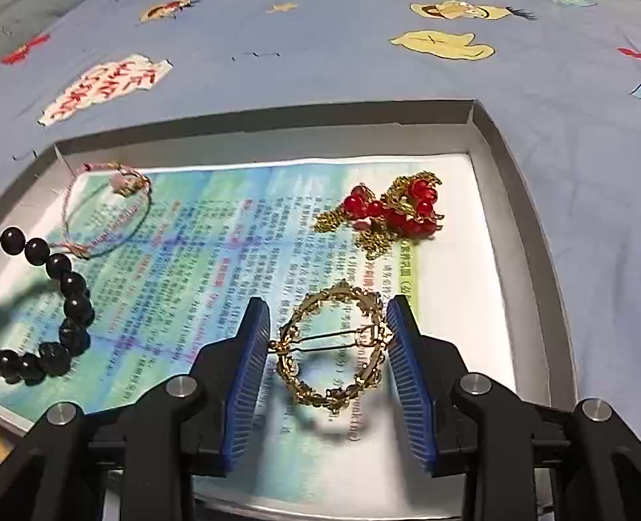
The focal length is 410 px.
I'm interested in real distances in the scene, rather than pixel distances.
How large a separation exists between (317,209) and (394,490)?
13.5 centimetres

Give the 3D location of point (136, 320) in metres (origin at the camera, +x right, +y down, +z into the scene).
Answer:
(-0.083, 0.029, 0.170)

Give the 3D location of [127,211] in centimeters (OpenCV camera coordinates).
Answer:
(-11.7, -2.7, 22.6)

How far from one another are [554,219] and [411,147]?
0.087m

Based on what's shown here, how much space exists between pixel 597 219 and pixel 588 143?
73 mm

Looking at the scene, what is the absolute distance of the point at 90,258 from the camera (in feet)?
0.662

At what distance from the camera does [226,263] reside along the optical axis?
0.612ft

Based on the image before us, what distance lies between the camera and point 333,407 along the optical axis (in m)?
0.117

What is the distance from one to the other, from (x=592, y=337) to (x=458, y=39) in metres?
0.320

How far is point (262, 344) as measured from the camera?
10.5 centimetres

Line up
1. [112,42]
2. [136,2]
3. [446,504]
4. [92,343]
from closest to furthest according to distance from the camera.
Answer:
[446,504] → [92,343] → [112,42] → [136,2]

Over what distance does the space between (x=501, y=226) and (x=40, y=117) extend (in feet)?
1.483

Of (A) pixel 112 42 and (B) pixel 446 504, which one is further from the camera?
(A) pixel 112 42

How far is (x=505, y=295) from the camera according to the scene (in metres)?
0.147

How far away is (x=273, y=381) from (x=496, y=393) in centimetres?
8.7

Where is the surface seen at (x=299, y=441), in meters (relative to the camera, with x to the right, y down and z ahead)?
(-0.007, 0.061, 0.127)

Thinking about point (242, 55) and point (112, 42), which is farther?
point (112, 42)

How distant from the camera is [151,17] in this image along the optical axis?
548 mm

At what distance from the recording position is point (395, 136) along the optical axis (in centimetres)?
21.2

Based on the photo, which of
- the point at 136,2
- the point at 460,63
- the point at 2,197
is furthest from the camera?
the point at 136,2

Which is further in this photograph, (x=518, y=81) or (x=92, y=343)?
(x=518, y=81)

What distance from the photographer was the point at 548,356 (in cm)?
10.7

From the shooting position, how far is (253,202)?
0.696 ft
